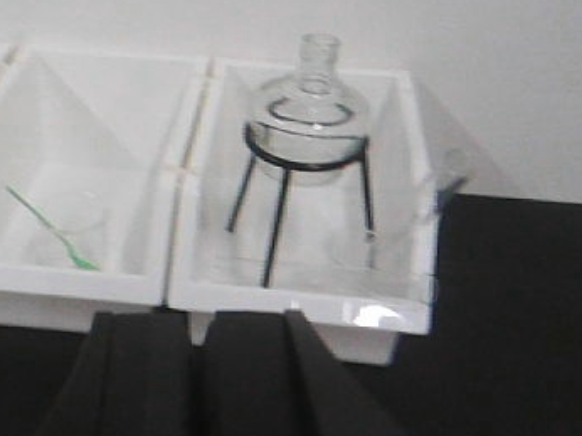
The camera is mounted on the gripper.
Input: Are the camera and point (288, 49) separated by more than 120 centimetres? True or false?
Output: false
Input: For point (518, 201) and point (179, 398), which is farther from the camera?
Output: point (518, 201)
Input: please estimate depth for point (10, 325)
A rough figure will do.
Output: 54 centimetres
